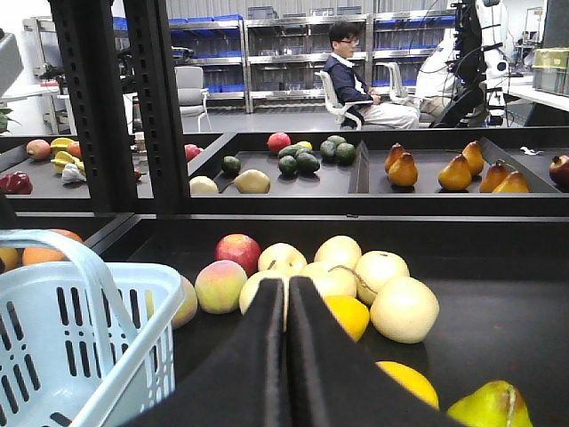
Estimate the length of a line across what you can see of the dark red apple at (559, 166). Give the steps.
Actual size ≈ 7.0 cm
Edge pixels: (559, 156), (559, 184)
Apparent size = 184 - 156 = 28 px
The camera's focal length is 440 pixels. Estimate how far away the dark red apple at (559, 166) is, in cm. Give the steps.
Distance = focal length · actual size / apparent size = 440 · 7.0 / 28 = 110.0 cm
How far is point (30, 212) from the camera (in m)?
0.994
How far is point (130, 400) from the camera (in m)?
0.352
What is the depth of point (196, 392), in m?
0.066
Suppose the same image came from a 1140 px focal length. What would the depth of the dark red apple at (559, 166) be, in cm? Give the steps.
Distance = focal length · actual size / apparent size = 1140 · 7.0 / 28 = 285.0 cm
